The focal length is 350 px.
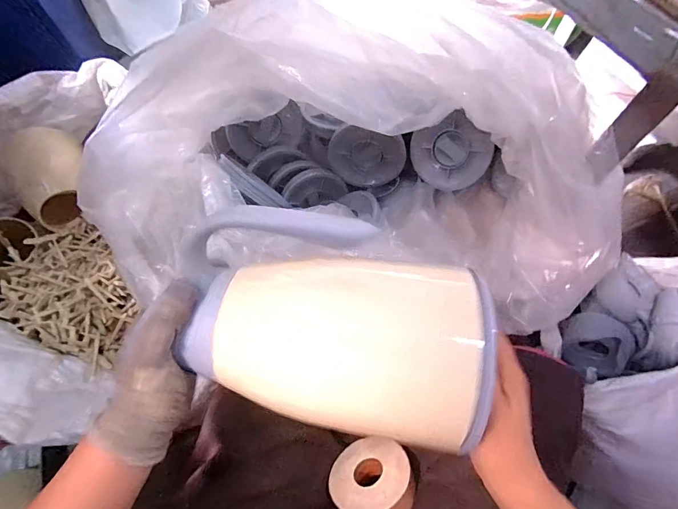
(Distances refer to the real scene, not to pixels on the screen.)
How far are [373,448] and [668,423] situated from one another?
427 millimetres

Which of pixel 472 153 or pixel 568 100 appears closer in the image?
pixel 568 100

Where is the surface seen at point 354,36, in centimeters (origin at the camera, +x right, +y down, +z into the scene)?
(1.8, -25.3, 41.1)

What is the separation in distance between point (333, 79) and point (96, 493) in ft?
1.53

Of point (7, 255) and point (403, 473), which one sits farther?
point (7, 255)

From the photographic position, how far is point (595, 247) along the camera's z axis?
1.483 feet

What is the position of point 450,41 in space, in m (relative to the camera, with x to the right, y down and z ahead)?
(0.126, -0.241, 0.401)

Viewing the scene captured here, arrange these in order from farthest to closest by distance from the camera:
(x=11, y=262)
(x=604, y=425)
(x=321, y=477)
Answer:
(x=11, y=262) → (x=604, y=425) → (x=321, y=477)

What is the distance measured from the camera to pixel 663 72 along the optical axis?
0.34 meters

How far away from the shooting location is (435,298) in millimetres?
258

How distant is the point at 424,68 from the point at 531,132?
5.72 inches

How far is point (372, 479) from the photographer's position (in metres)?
0.42

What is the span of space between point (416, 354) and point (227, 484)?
0.941ft

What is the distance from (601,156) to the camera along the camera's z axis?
408 millimetres

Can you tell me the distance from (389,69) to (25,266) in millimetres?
716

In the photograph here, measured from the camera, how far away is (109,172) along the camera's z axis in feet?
1.57

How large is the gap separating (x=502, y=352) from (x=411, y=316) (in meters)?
0.08

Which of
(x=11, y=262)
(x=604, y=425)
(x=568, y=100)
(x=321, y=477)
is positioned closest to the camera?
(x=568, y=100)

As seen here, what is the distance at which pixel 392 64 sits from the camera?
1.394 feet

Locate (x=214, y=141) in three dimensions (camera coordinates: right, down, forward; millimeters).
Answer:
(-215, -195, 614)

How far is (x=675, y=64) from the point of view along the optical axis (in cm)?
32.6

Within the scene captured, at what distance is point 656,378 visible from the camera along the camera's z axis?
500mm

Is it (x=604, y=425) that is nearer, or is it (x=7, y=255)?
(x=604, y=425)
